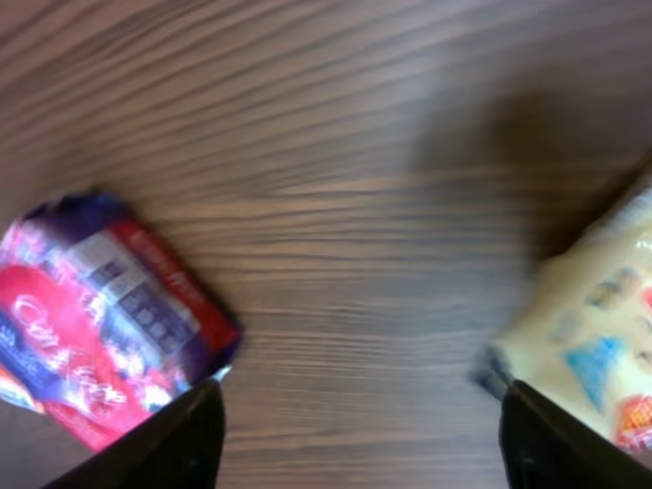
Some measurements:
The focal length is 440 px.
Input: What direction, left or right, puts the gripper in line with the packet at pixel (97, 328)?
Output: left
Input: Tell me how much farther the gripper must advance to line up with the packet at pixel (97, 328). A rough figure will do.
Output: 11 centimeters
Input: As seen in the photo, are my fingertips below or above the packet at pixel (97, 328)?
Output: below
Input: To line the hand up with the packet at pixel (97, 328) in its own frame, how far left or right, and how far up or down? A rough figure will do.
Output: 14 centimeters left; 6 centimeters down
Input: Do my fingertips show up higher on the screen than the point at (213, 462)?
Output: yes
